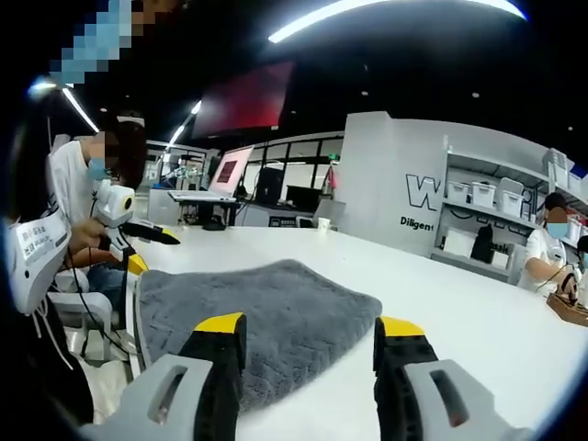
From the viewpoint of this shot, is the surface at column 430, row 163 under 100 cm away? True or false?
False
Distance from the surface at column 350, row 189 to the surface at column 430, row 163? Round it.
134 cm
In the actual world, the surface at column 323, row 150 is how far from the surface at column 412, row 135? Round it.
213 cm
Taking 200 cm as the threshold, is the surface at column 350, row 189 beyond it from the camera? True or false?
True
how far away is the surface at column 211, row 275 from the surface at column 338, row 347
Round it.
24 cm
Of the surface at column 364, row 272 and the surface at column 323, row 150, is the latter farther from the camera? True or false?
True
